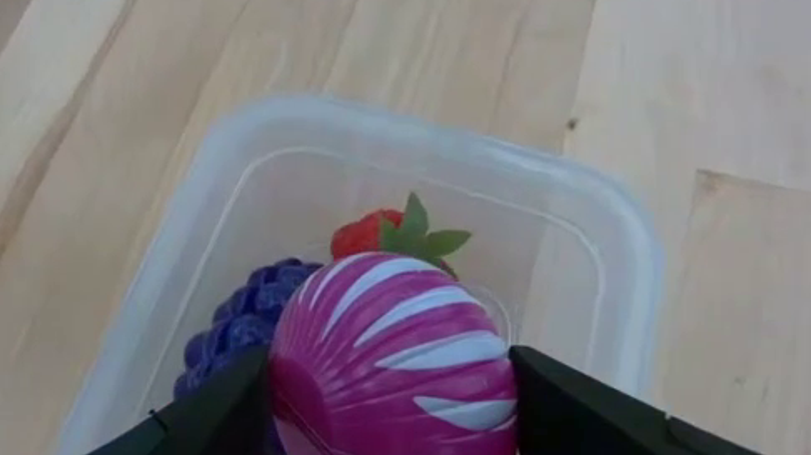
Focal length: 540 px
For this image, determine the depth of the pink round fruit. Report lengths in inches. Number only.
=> 3.4
